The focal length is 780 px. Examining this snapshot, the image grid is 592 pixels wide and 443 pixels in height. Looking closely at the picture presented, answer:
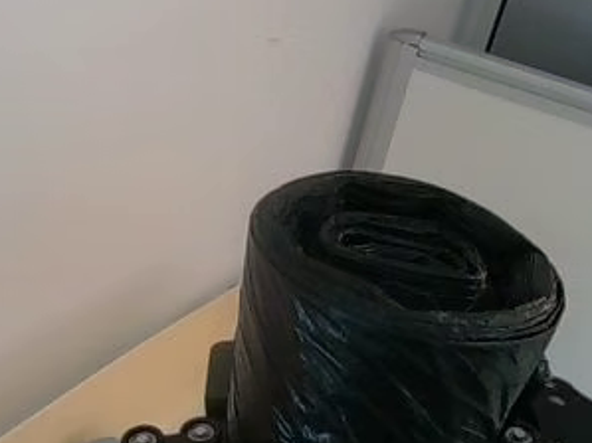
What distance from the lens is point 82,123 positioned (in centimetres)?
46.9

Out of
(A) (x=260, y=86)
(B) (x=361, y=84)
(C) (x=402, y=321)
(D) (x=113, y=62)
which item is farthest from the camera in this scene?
(B) (x=361, y=84)

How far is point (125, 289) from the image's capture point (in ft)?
1.918

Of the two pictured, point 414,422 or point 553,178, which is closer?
point 414,422

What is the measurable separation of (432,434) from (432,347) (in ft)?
0.057

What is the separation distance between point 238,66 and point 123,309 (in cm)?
20.4

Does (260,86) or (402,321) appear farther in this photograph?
(260,86)

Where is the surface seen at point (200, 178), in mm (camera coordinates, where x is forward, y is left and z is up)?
(620, 74, 32)

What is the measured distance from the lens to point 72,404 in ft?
1.490

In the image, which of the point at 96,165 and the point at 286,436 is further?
the point at 96,165

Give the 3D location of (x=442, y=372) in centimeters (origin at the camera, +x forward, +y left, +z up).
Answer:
(10.8, -2.1, -2.1)

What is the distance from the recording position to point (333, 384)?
11.3 cm

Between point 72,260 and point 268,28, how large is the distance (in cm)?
24.3

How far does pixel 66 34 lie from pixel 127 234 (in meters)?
0.166

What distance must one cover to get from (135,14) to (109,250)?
6.33 inches

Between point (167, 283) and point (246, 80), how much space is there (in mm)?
175

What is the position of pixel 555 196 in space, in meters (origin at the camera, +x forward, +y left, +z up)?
(0.821, -0.274, 0.025)

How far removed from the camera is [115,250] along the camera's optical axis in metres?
0.551

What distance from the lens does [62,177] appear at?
1.538 feet

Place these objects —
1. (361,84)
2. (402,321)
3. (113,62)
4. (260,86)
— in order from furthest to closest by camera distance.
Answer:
(361,84)
(260,86)
(113,62)
(402,321)

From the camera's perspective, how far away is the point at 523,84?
807 millimetres

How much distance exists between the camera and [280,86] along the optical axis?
0.683m

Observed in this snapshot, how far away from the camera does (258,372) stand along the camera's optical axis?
0.124 meters
